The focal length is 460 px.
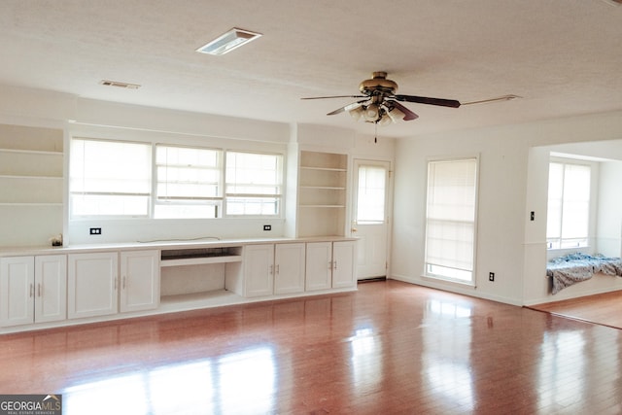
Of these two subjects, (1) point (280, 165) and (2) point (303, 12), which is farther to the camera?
(1) point (280, 165)

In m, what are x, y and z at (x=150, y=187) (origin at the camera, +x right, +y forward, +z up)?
(-2.07, 5.87, 0.26)

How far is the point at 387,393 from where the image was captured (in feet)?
11.0

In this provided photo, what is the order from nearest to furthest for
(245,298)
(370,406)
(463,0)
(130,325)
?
(463,0)
(370,406)
(130,325)
(245,298)

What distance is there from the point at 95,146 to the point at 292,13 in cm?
385

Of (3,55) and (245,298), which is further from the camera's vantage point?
(245,298)

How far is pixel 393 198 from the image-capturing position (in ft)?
26.7

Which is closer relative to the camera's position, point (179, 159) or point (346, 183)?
point (179, 159)

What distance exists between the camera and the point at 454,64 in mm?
3557

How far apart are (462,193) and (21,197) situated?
19.3ft

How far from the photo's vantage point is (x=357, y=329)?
16.3 feet

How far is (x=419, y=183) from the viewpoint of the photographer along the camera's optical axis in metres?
7.68

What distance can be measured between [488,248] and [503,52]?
12.8 feet

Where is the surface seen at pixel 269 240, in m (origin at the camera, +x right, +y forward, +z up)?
(-0.57, 6.30, -0.46)

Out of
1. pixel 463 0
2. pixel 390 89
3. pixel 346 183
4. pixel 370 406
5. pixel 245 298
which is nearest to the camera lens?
pixel 463 0

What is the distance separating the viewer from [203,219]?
6.26 meters

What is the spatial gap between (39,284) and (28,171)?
135 cm

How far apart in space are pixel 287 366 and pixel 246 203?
326 centimetres

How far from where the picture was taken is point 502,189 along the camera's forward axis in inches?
252

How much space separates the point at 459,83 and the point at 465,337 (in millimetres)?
2580

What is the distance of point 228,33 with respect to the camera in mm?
2980

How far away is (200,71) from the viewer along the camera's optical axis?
3.97 m

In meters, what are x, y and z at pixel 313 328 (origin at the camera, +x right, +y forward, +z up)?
(0.03, 4.96, -1.32)
